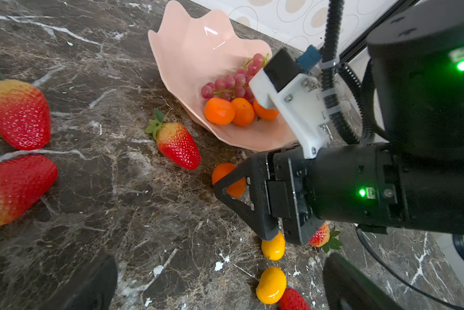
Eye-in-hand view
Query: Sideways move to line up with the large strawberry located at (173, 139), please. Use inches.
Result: left 1.8 in
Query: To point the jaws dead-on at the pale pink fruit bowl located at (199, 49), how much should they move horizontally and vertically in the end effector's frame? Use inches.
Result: left 1.1 in, up 2.4 in
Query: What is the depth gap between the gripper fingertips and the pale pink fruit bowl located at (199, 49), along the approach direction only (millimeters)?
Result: approximately 318 mm
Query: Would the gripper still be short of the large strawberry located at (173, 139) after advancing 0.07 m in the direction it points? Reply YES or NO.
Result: YES
